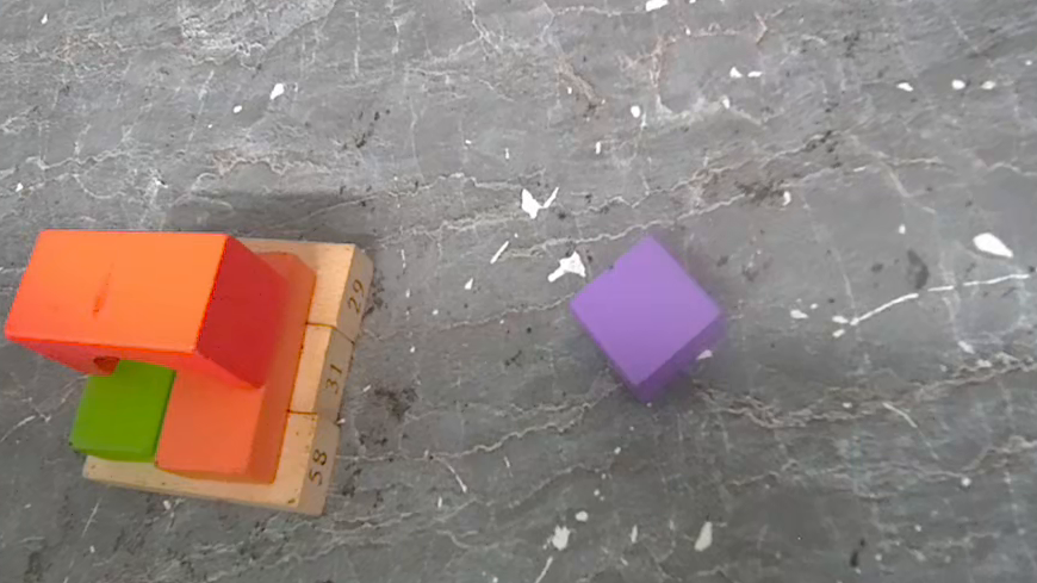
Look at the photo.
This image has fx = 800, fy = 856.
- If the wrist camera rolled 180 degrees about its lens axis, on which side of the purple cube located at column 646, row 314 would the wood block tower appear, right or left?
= right
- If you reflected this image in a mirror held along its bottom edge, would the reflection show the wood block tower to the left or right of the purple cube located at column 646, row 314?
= left
